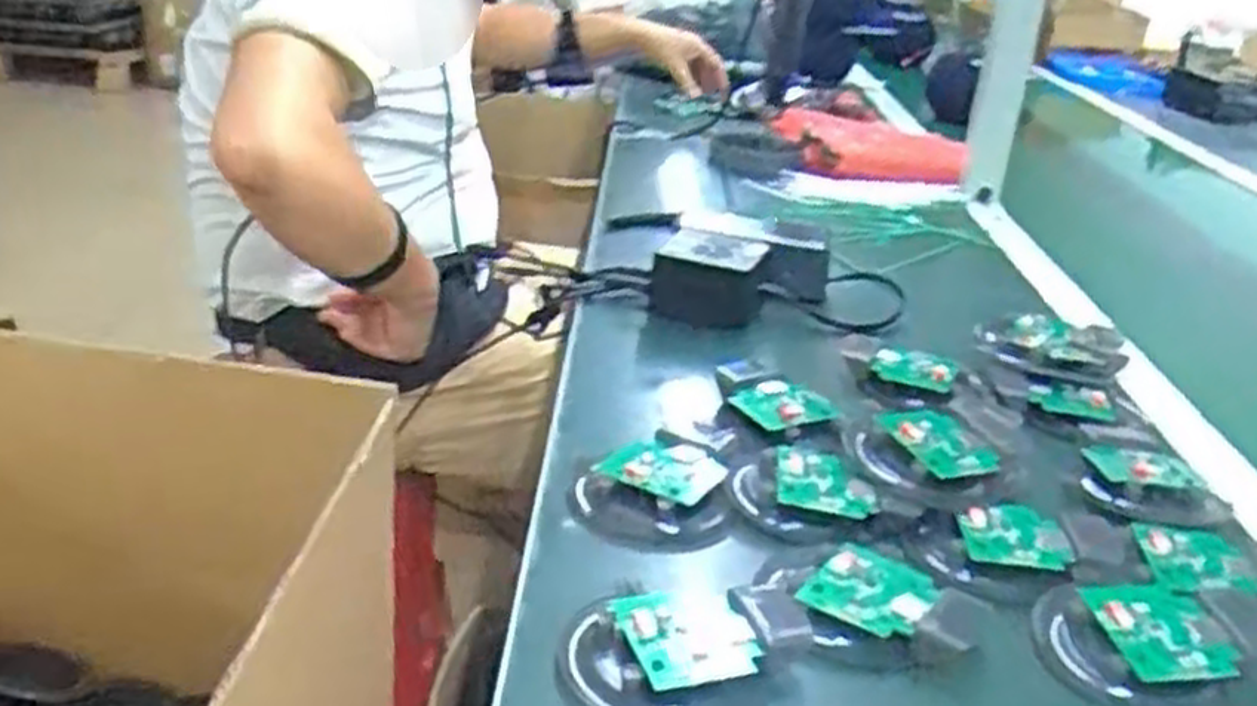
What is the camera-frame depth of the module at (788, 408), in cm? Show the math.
Edges: (726, 398), (837, 415)
True size parallel to the image plane: about 7.2 cm
Size in pixels = sqrt((837 - 726)^2 + (415 - 398)^2) = 112 px
Focal length: about 1130 px
Distance = focal length * true size / size in pixels = 1130 * 7.2 / 112 = 72.6 cm
